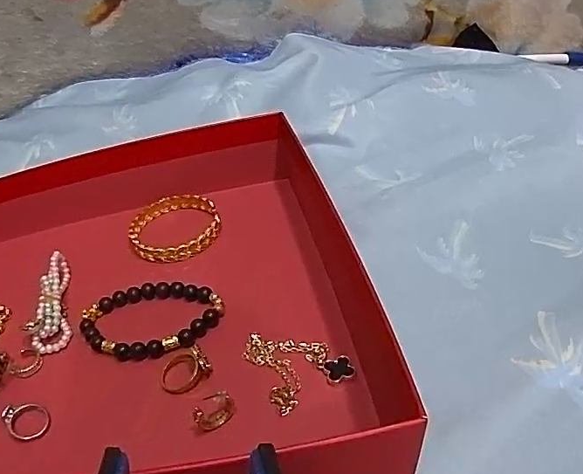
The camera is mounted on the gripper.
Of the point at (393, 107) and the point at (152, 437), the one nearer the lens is the point at (152, 437).
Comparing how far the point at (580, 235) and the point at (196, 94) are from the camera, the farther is the point at (196, 94).
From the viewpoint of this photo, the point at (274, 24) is 48.7 cm away.
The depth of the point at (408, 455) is 15.6 cm.
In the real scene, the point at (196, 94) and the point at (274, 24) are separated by 12.0 cm, point to point.
